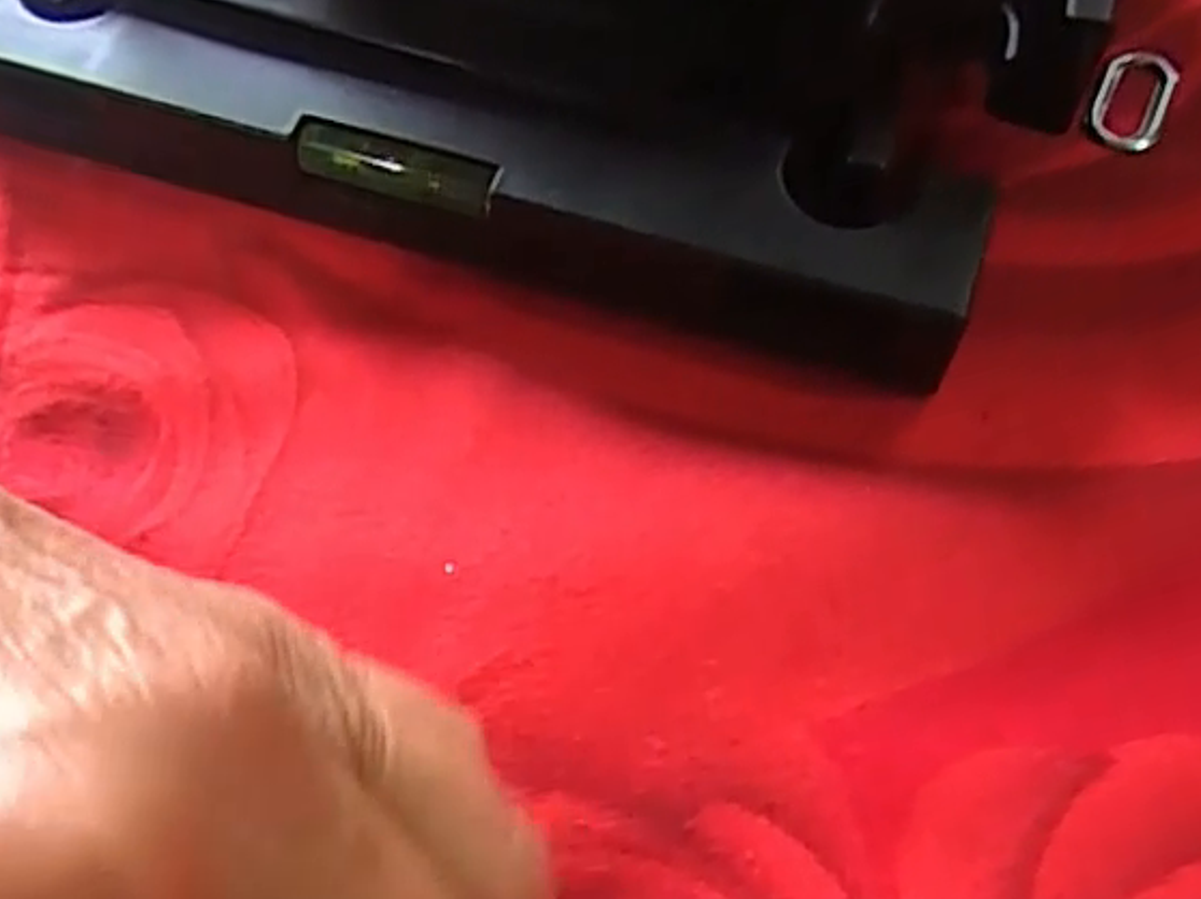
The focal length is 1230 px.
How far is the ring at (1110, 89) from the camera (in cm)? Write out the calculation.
Opposite edges: (1150, 50), (1114, 152)
Real size ≈ 2.1 cm
Size in the image = sqrt((1150 - 1114)^2 + (152 - 50)^2) = 108 px
Distance from the camera = focal length * real size / size in the image = 1230 * 2.1 / 108 = 23.9 cm
